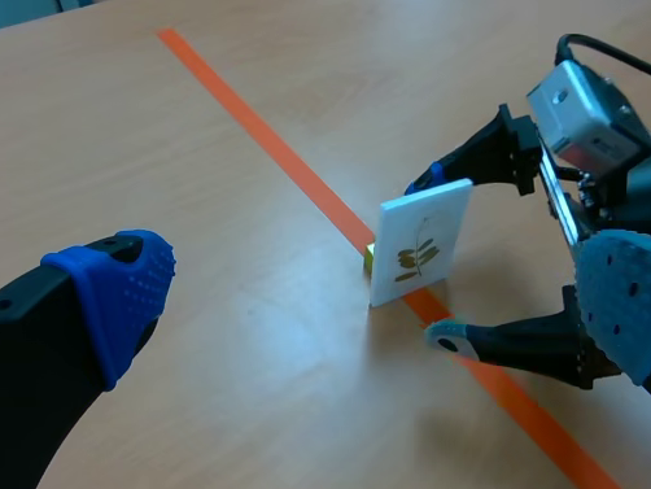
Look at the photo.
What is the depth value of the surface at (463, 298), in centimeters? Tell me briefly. Roughly 34.5 cm from the viewpoint.
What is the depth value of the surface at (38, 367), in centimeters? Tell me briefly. Roughly 7.8 cm from the viewpoint.
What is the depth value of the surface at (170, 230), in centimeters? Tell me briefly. Roughly 37.1 cm from the viewpoint.
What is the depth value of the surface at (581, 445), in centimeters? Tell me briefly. Roughly 29.2 cm from the viewpoint.
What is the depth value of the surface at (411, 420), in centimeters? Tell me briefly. Roughly 29.8 cm from the viewpoint.
